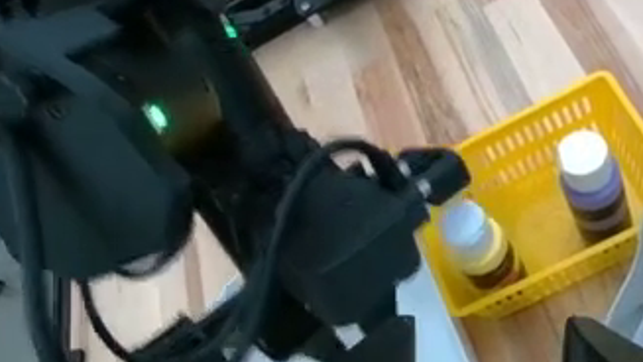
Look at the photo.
What's the camera's distance to the spot at pixel column 164, row 119? I need it in mm. Reply in plain English.
Measured from the camera, the spot at pixel column 164, row 119 is 223 mm away.

What's the camera's distance to the spot at pixel column 179, row 301? I need it in mm. Reply in plain English.
Measured from the camera, the spot at pixel column 179, row 301 is 558 mm away.

What's the camera's distance to the spot at pixel column 299, row 349? I need it in mm. Reply in plain English.
Measured from the camera, the spot at pixel column 299, row 349 is 289 mm away.

